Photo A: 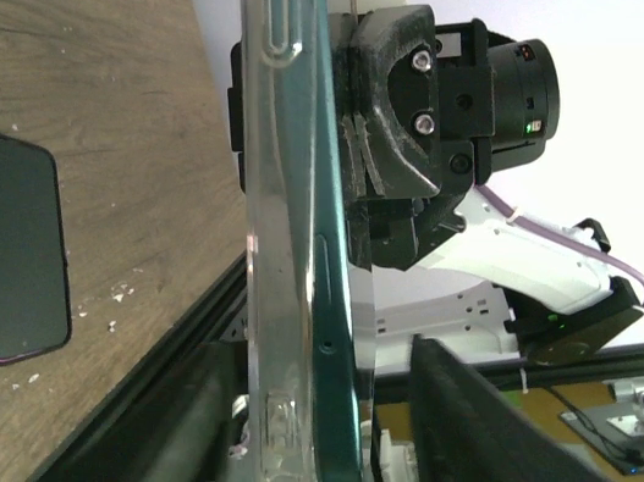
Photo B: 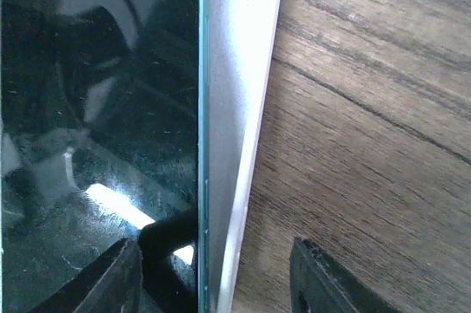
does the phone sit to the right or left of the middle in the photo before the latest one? Left.
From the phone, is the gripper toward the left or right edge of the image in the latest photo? Right.
